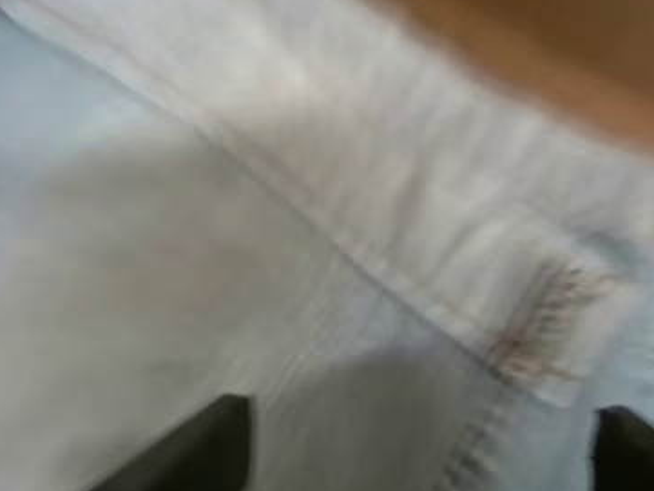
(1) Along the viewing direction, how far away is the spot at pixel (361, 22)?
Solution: 0.309 m.
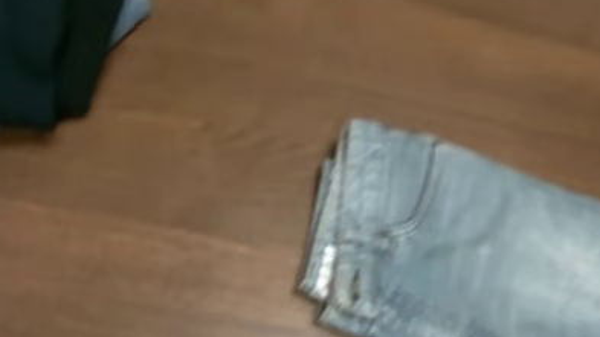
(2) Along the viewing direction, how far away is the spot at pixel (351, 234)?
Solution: 0.454 m.
